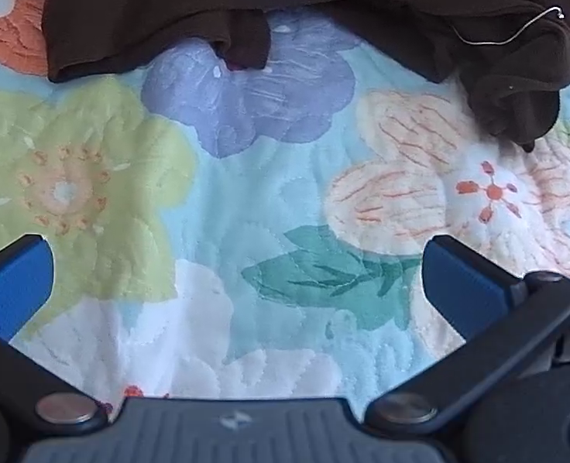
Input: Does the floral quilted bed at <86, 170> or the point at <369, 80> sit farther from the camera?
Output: The point at <369, 80>.
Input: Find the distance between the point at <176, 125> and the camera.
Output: 261 mm.
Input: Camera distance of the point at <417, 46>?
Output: 318 mm.
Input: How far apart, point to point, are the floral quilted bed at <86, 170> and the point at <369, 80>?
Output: 161 mm.
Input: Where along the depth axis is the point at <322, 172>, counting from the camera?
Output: 281 mm.
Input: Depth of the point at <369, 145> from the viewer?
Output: 293 mm.
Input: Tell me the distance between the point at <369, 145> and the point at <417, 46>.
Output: 74 mm.
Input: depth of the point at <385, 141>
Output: 296 mm.
